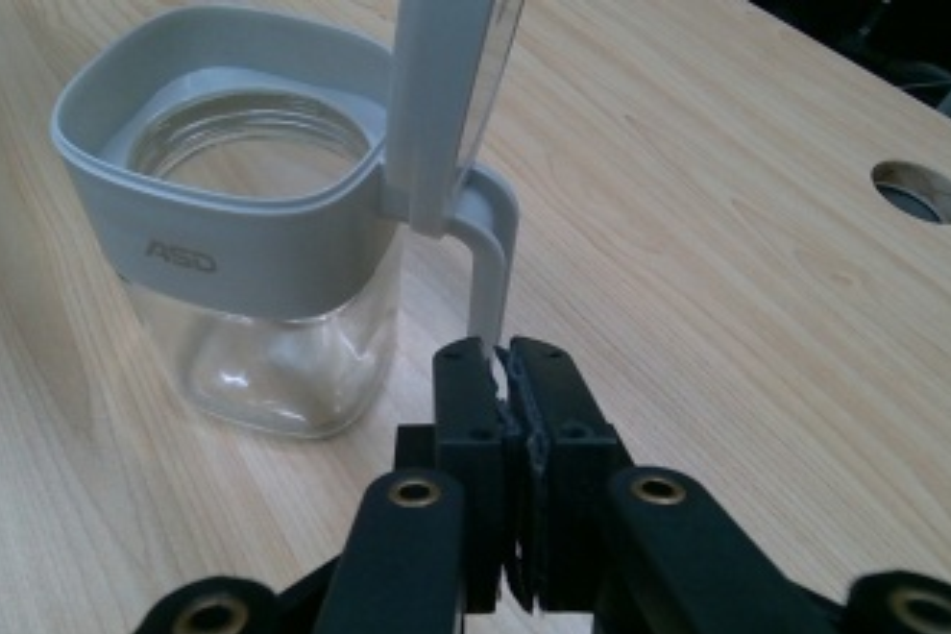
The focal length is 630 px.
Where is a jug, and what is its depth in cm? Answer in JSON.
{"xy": [263, 139], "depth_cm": 18.3}
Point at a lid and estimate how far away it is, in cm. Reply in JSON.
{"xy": [453, 36], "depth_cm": 10.2}
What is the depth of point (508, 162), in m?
0.308
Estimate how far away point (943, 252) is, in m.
0.300
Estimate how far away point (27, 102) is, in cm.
29.9
